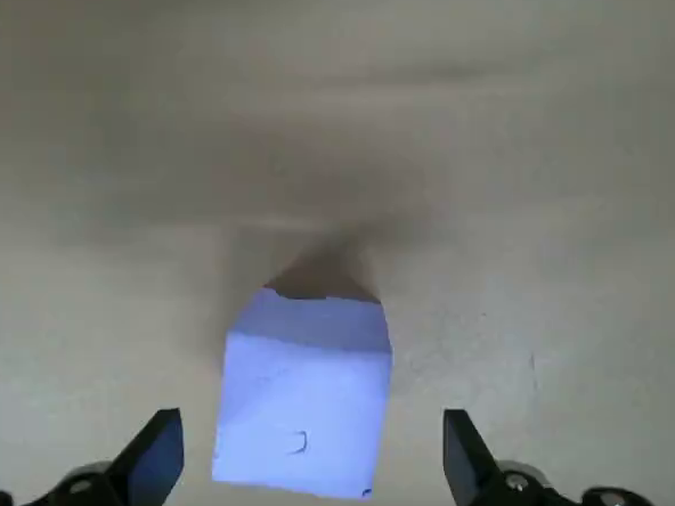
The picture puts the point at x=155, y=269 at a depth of 206 mm.
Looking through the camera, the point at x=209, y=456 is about 223 mm away.
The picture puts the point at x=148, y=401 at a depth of 218 mm.
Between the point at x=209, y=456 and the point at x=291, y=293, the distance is 97 mm.
